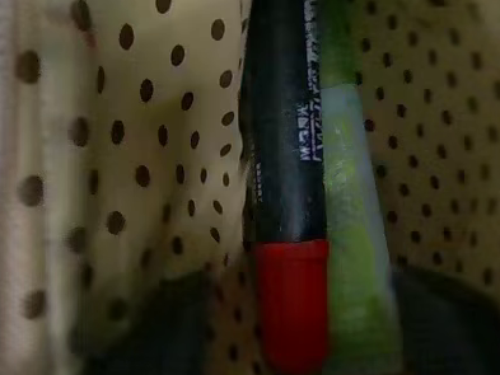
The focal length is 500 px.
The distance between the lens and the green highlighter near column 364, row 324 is 12.1 centimeters.
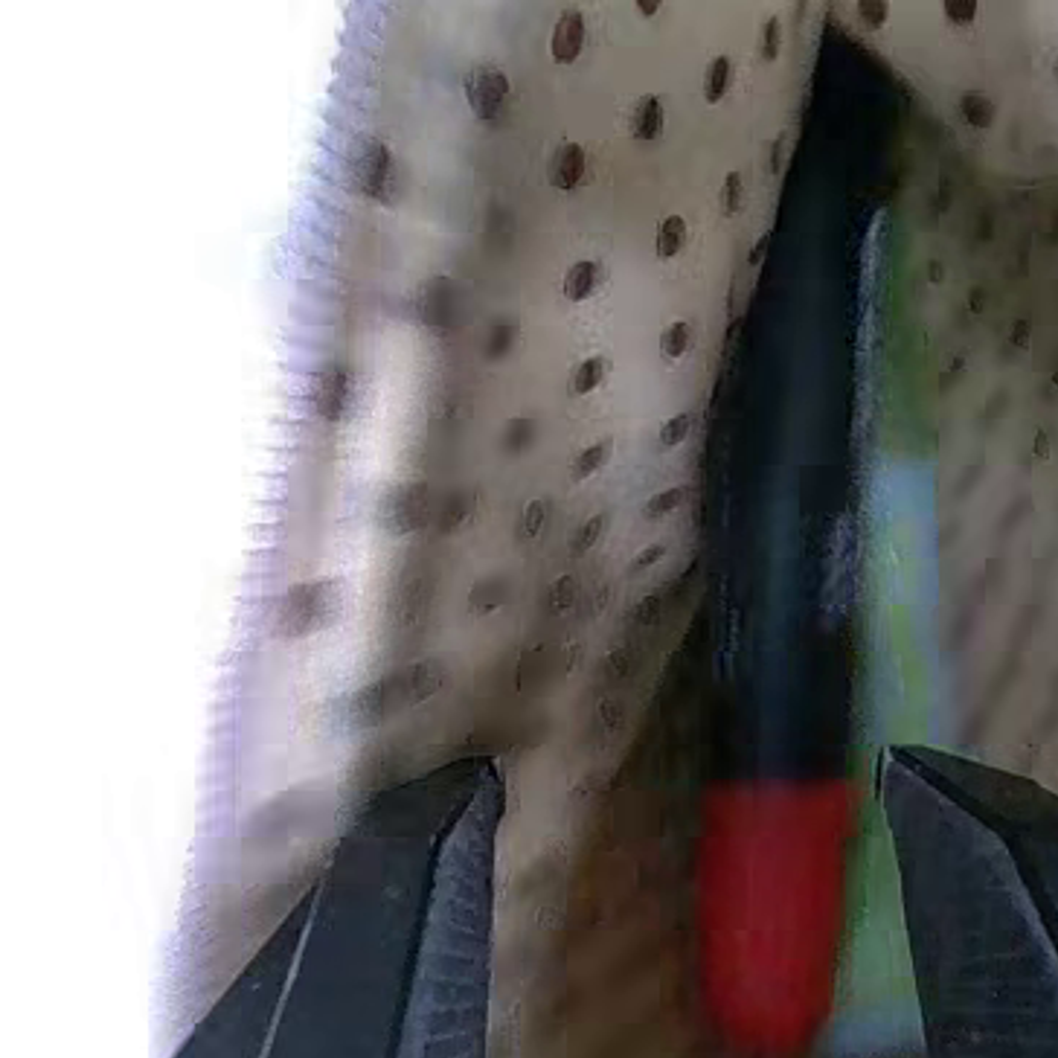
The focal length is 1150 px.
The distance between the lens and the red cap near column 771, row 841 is 13.0 centimeters.
